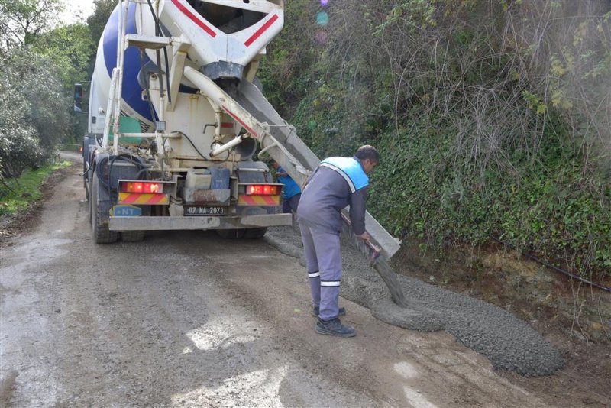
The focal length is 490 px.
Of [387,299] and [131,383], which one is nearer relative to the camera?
[131,383]

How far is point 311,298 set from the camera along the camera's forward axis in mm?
4836

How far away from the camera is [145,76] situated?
610 cm

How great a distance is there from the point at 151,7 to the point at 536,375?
532 centimetres

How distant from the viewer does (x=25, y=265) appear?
5758mm

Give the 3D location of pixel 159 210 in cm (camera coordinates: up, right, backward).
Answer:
(-8, -191, -637)

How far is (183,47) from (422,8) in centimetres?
276

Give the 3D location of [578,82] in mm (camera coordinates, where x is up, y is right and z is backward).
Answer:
(1144, 2565, -4586)

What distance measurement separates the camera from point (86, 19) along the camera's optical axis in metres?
33.9

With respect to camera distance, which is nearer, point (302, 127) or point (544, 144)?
point (544, 144)

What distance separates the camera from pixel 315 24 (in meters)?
9.47

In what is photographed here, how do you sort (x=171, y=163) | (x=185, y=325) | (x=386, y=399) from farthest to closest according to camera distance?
(x=171, y=163) → (x=185, y=325) → (x=386, y=399)

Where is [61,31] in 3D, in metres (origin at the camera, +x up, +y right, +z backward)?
(12.37, -17.52, -35.06)

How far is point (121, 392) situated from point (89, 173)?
5.61 metres

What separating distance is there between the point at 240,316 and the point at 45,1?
38.8 meters

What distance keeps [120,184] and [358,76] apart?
162 inches

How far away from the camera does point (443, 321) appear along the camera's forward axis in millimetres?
4289

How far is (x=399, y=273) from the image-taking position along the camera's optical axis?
648 centimetres

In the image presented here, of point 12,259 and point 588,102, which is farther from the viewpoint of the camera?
point 12,259

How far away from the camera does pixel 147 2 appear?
570cm

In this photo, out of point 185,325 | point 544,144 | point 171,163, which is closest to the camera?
point 185,325

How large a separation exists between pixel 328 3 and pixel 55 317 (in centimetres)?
721

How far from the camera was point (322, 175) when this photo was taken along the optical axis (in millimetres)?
4086
